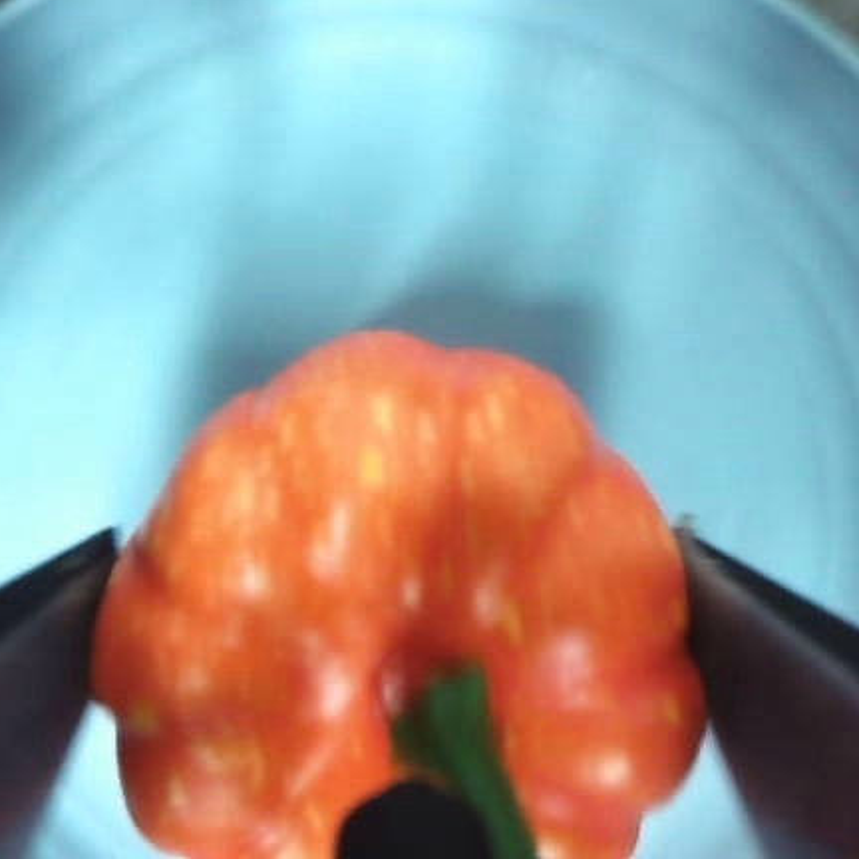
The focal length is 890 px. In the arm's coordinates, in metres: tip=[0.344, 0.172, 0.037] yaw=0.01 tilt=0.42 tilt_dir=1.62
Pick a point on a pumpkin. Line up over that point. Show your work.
Pumpkin: at (402, 591)
Going straight down, the gripper lands at: (396, 551)
Error right in the picture ~ 0.001 m
Error up in the picture ~ 0.001 m
Picture right, in the arm's axes = (cos(yaw), sin(yaw)) = (cos(0.01), sin(0.01)) = (1.000, 0.010)
Picture up, in the arm's axes = (-sin(yaw), cos(yaw)) = (-0.010, 1.000)
Move = error right * picture right + error up * picture up = 0.001 * (1.000, 0.010) + 0.001 * (-0.010, 1.000) = (0.001, 0.001) m
New position = tip + move = (0.344, 0.172) + (0.001, 0.001) = (0.345, 0.173) m
Distance to move = sqrt(0.001**2 + 0.001**2) = 0.001 m
Already lined up (within 0.02 m)? 0.001 < 0.02, so yes
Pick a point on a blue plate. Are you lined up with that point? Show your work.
Blue plate: at (344, 166)
Going straight down, the gripper lands at: (396, 551)
Error right in the picture ~ -0.010 m
Error up in the picture ~ 0.064 m
Picture right, in the arm's axes = (cos(yaw), sin(yaw)) = (cos(0.01), sin(0.01)) = (1.000, 0.010)
Picture up, in the arm's axes = (-sin(yaw), cos(yaw)) = (-0.010, 1.000)
Move = error right * picture right + error up * picture up = -0.010 * (1.000, 0.010) + 0.064 * (-0.010, 1.000) = (-0.011, 0.064) m
New position = tip + move = (0.344, 0.172) + (-0.011, 0.064) = (0.333, 0.236) m
Distance to move = sqrt((-0.011)**2 + 0.064**2) = 0.065 m
Lined up (within 0.02 m)? 0.065 >= 0.02, so no
